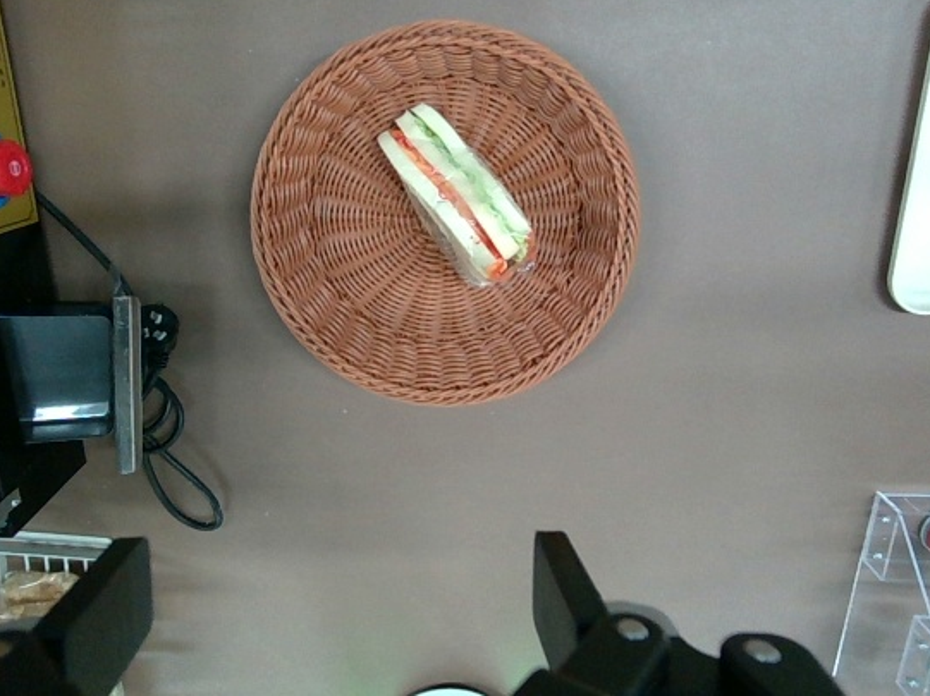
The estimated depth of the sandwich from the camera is 45 cm.
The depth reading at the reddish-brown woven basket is 55 cm.
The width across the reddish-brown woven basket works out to 29 cm.
